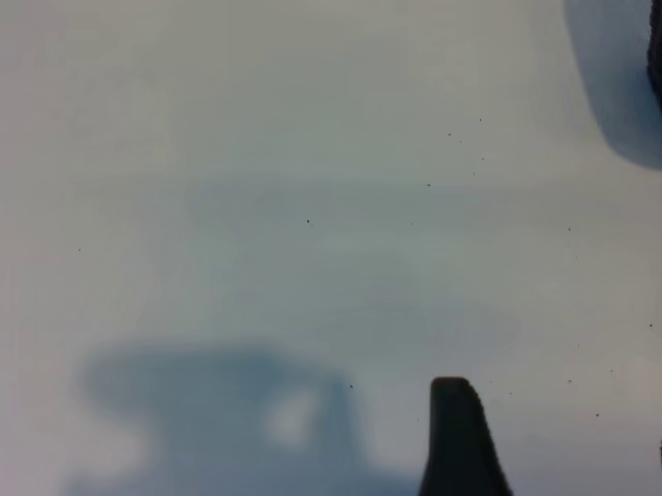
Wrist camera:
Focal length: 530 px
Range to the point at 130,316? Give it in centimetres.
It's about 33.0cm away.
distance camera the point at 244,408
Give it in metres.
About 0.304m.
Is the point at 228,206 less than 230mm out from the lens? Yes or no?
No.
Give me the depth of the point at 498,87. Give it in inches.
About 16.8in.
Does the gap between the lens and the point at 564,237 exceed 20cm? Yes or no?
Yes.
